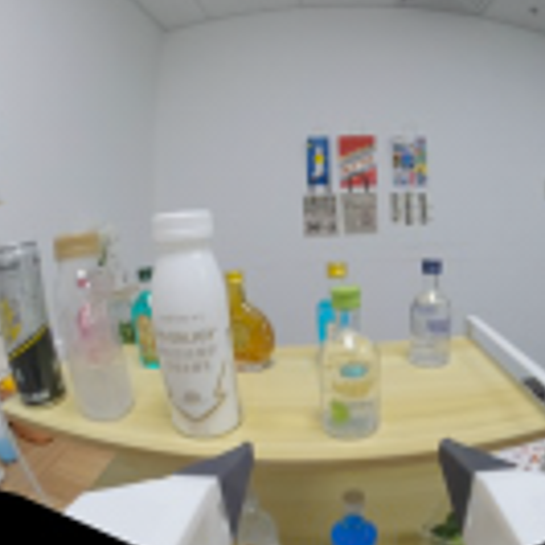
Along the viewing direction, how far away is the small wall posters at [358, 186]? Round it. -> 1.9 metres
Range to the point at [215, 440]? Round it. -> 0.2 metres
Where along the depth axis is the point at [120, 276], counting from the camera? Round it. -> 1.6 metres
From the camera, how far is the point at [71, 489]? Round it. -> 0.5 metres
camera to the point at [67, 198] longer than camera to the point at [465, 284]? -> No
For this image, determine the depth of the point at [420, 108]. Round it. -> 1.8 metres
Not the pixel distance, the real one: how far is the small wall posters at [358, 186] from the point at [165, 104]? Round it. -> 1.3 metres
I need the actual distance from the point at [420, 108] to the point at [71, 489], not the on-screen one. Round it. -> 2.3 metres
